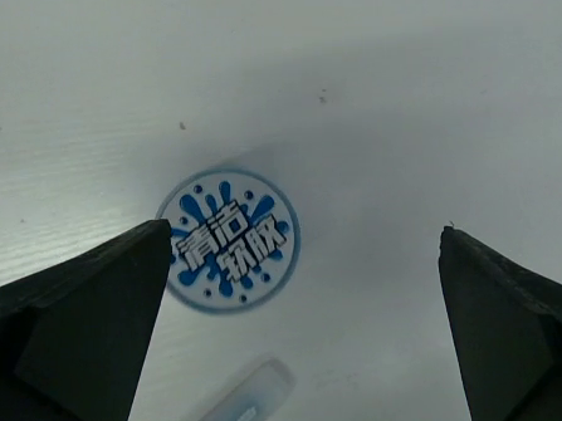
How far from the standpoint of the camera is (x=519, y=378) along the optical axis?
8.6cm

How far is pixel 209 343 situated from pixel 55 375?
0.654 ft

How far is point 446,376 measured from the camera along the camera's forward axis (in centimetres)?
30.9

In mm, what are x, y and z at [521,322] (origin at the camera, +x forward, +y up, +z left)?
(85, -20, -42)

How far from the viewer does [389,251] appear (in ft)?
0.981

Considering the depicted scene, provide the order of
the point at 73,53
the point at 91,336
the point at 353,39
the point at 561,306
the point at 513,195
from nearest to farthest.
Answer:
the point at 561,306 → the point at 91,336 → the point at 73,53 → the point at 353,39 → the point at 513,195

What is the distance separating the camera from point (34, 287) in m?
0.098

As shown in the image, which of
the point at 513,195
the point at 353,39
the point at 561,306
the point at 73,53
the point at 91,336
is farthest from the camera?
the point at 513,195

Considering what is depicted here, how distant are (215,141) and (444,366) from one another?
19.7 centimetres

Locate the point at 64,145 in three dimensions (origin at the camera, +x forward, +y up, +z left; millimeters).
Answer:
(270, 35, 115)

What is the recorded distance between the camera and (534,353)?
8.0 cm

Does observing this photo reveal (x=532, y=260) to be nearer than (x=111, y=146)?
No

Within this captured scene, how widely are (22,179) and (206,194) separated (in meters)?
0.118

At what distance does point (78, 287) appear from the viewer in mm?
100

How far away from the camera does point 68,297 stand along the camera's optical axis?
9.6 cm

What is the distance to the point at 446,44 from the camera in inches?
11.70

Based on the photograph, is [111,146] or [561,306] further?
[111,146]

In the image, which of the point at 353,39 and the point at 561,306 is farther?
the point at 353,39

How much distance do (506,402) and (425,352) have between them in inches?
8.81

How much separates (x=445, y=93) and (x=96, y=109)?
0.205m

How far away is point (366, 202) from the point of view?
29.5 cm

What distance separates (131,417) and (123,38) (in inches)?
8.18

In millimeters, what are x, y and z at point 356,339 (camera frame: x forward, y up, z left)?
(299, -78, -46)
